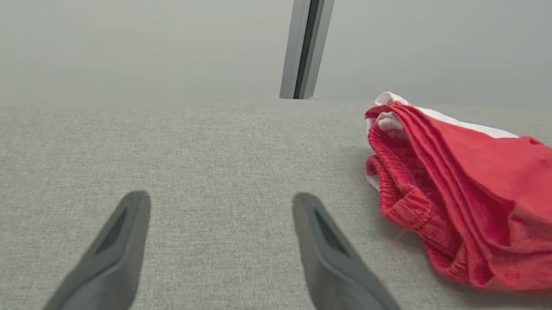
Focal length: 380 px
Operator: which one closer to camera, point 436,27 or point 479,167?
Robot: point 479,167
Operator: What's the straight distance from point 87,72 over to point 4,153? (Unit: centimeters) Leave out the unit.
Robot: 42.6
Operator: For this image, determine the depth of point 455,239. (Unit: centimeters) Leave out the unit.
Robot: 21.3
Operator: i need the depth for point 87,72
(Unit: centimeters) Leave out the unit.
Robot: 65.3
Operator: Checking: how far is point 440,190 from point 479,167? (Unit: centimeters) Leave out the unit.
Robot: 2.7
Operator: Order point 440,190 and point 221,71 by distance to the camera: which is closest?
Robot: point 440,190
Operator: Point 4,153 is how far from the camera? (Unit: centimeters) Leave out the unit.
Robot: 27.3
